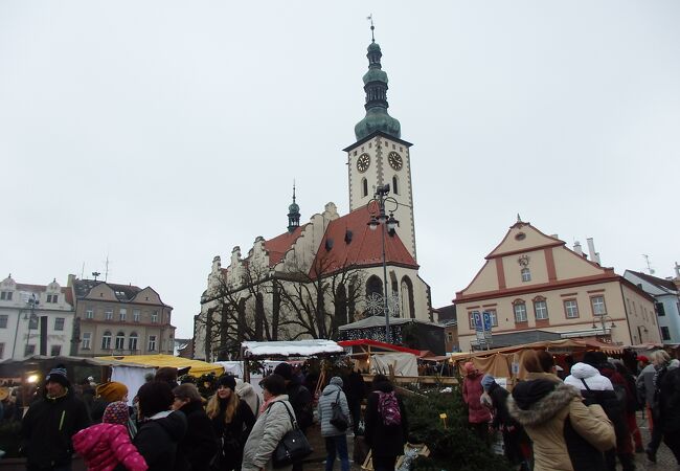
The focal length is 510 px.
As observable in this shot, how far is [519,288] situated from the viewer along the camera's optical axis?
121 feet

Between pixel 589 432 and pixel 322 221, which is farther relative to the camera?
pixel 322 221

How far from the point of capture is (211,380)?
1441 centimetres

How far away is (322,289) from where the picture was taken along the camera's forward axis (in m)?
37.4

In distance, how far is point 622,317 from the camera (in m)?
32.2

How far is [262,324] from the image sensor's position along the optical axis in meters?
40.3

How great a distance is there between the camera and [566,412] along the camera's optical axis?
3594 mm

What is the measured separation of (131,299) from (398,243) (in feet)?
115

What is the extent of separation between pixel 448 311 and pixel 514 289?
116 feet

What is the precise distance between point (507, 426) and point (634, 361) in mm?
9705

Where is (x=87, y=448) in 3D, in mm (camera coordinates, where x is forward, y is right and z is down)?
(3223, -1602, 1350)

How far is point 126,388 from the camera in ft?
17.1

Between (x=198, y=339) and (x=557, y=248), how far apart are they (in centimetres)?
3972

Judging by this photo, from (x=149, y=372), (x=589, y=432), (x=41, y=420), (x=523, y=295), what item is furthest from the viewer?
(x=523, y=295)

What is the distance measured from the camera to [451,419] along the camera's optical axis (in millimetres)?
8297

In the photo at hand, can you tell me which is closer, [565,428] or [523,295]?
[565,428]

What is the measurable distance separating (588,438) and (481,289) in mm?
36828

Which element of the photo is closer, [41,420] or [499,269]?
[41,420]

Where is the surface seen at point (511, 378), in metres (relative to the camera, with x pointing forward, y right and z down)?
(13.82, 4.65, 3.88)

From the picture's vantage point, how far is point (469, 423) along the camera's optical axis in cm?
820

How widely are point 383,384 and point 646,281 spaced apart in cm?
6286

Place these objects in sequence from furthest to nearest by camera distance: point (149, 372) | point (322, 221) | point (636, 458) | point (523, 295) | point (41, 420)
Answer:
point (322, 221)
point (523, 295)
point (149, 372)
point (636, 458)
point (41, 420)

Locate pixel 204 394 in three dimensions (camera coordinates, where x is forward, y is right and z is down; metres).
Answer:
(13.02, -3.47, 4.06)
